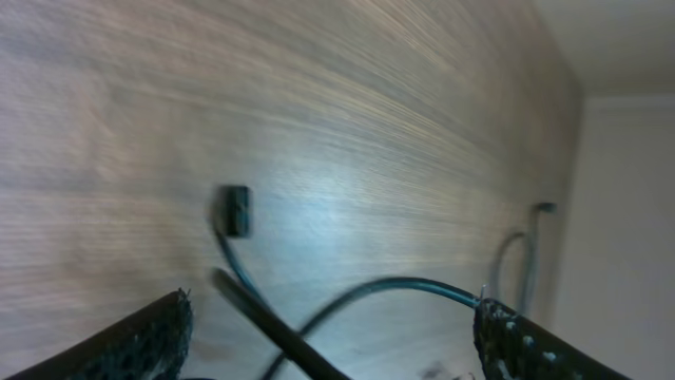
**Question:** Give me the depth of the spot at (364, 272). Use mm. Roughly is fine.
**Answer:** The spot at (364, 272) sits about 296 mm away.

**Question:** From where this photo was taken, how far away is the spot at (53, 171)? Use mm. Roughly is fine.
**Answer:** Roughly 143 mm.

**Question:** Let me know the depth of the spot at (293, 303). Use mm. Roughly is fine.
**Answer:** 244 mm from the camera.

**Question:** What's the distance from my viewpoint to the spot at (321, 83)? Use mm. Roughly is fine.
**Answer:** The depth is 239 mm.

